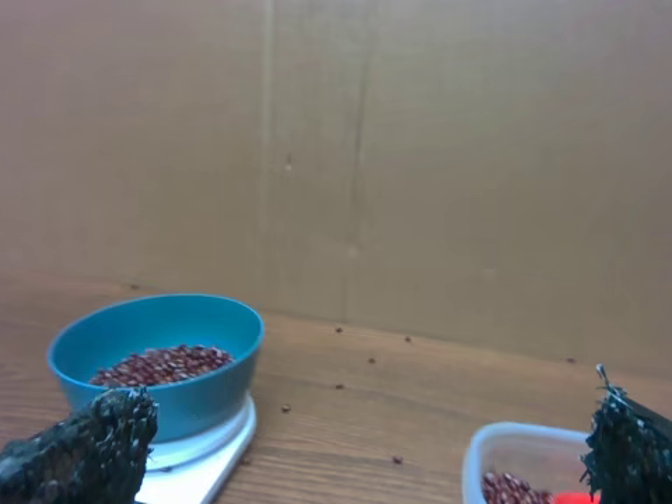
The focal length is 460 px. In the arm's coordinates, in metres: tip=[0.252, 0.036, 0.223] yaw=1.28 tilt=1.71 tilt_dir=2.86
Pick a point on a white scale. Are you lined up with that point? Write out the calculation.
White scale: at (192, 462)
Spot straight below the gripper: below the picture
Error right in the picture ≈ -0.130 m
Error up in the picture ≈ 0.211 m
Picture right, in the arm's axes = (cos(yaw), sin(yaw)) = (cos(1.28), sin(1.28)) = (0.287, 0.958)
Picture up, in the arm's axes = (-sin(yaw), cos(yaw)) = (-0.958, 0.287)
Move = error right * picture right + error up * picture up = -0.130 * (0.287, 0.958) + 0.211 * (-0.958, 0.287) = (-0.239, -0.064) m
Goal = tip + move = (0.252, 0.036) + (-0.239, -0.064) = (0.013, -0.028) m
Length of the move = sqrt((-0.239)^2 + (-0.064)^2) = 0.247 m
Lined up (within 0.02 m)? 0.247 >= 0.02, so no
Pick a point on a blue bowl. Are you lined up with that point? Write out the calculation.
Blue bowl: at (139, 324)
Spot straight below the gripper: below the picture
Error right in the picture ≈ -0.226 m
Error up in the picture ≈ 0.325 m
Picture right, in the arm's axes = (cos(yaw), sin(yaw)) = (cos(1.28), sin(1.28)) = (0.287, 0.958)
Picture up, in the arm's axes = (-sin(yaw), cos(yaw)) = (-0.958, 0.287)
Move = error right * picture right + error up * picture up = -0.226 * (0.287, 0.958) + 0.325 * (-0.958, 0.287) = (-0.376, -0.123) m
Goal = tip + move = (0.252, 0.036) + (-0.376, -0.123) = (-0.124, -0.087) m
Length of the move = sqrt((-0.376)^2 + (-0.123)^2) = 0.396 m
Lined up (within 0.02 m)? 0.396 >= 0.02, so no
